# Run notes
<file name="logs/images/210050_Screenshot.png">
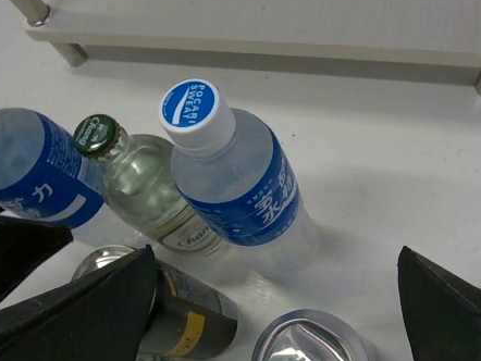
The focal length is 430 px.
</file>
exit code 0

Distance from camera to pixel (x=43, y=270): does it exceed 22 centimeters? yes
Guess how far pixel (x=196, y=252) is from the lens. around 36.5 centimeters
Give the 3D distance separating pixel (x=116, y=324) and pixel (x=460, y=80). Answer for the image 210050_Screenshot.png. around 38.5 centimeters
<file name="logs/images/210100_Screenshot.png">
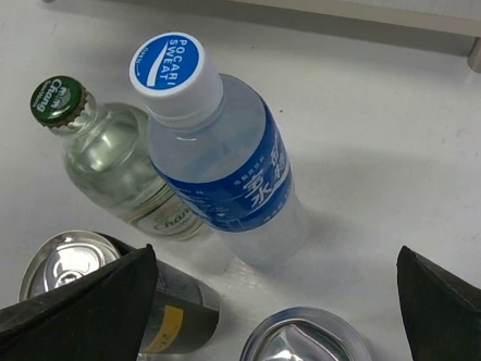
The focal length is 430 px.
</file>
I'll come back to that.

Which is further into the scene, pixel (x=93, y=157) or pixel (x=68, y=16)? pixel (x=68, y=16)
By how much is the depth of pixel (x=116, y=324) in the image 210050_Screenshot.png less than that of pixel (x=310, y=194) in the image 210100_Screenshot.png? 22.7 centimeters
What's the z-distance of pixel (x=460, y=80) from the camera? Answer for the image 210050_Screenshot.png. around 38.8 centimeters
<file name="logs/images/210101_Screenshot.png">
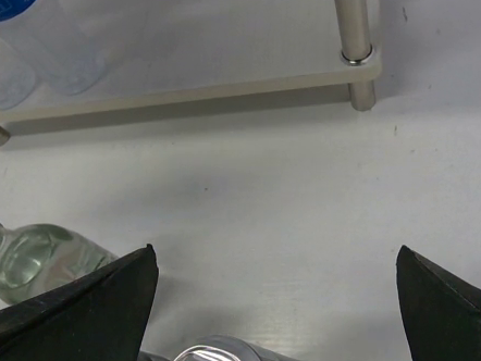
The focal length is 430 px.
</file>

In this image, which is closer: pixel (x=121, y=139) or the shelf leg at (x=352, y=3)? the shelf leg at (x=352, y=3)
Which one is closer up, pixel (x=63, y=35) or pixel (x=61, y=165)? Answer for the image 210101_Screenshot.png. pixel (x=63, y=35)
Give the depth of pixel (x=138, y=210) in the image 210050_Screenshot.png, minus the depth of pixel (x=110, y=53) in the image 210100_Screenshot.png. -16.7 centimeters
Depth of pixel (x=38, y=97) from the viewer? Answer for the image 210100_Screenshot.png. around 22.3 centimeters
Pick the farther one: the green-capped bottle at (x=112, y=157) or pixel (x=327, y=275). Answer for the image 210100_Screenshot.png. pixel (x=327, y=275)
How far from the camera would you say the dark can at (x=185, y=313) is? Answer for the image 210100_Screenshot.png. around 25.8 centimeters
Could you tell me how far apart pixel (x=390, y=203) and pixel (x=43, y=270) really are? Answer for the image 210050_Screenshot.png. around 33.3 centimeters
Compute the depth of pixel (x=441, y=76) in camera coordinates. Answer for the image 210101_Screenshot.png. around 41.1 centimeters
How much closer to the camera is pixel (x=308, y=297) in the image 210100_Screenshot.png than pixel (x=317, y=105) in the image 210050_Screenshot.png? 10.6 centimeters
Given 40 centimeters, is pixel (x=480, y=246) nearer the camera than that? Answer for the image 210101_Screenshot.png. yes
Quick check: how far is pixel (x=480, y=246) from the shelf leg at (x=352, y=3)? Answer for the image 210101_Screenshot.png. around 21.3 centimeters
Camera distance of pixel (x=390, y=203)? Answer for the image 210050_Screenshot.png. around 35.8 centimeters
